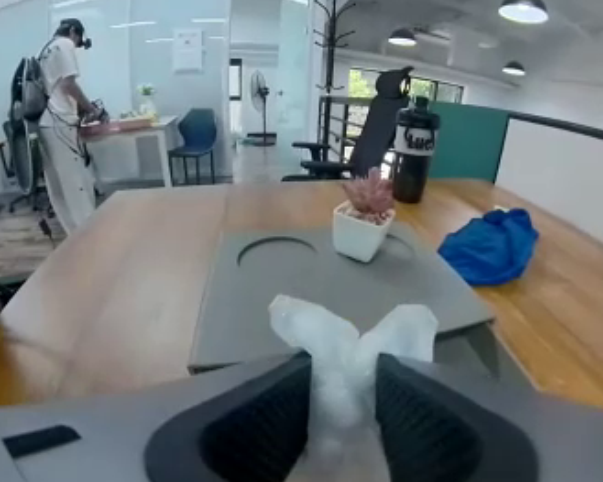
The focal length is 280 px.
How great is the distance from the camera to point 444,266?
26.4 cm

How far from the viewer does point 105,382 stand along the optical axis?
197 millimetres

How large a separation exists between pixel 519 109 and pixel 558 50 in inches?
66.88

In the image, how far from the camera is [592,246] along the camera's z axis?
0.375 meters

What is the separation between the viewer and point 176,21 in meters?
2.423

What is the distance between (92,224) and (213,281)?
1.171 ft

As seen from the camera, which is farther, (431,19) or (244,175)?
(431,19)

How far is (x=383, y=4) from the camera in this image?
4552 millimetres

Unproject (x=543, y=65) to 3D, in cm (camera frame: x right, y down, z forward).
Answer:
(541.2, -398.9, 406.9)

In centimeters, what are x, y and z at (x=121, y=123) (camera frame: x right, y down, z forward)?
(-133.9, -82.8, 176.3)

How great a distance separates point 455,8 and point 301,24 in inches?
160.52

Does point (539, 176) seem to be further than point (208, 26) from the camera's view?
No

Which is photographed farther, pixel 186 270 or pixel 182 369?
pixel 186 270

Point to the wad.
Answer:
(345,343)

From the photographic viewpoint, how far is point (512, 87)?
16.458ft

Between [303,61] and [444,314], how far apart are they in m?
3.629

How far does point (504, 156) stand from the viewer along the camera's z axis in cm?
64.9

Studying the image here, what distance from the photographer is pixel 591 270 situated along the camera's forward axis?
31.2 centimetres
